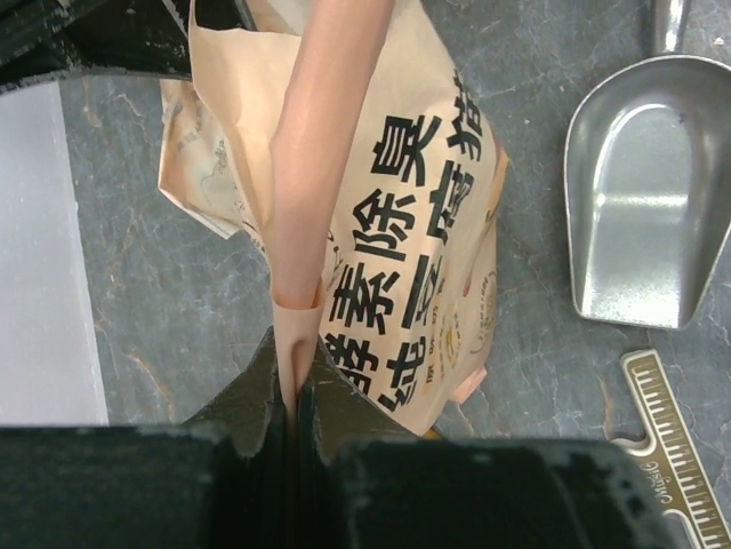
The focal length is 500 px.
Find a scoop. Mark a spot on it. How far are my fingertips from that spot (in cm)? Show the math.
Where the fingertips would meet: pixel (294, 337), depth ≈ 14.9 cm
Scoop: pixel (667, 126), depth ≈ 27.1 cm
Ahead = object depth − fingertip depth = 27.1 − 14.9 = 12.2 cm
Right of the fingertips ≈ 20.6 cm
Down from the fingertips ≈ -10.2 cm
Total distance = √(ahead² + right² + down²) = √(12.2² + 20.6² + (-10.2)²) = 26.0 cm
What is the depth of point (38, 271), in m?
0.55
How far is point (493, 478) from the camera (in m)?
0.03
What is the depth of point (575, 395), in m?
0.32
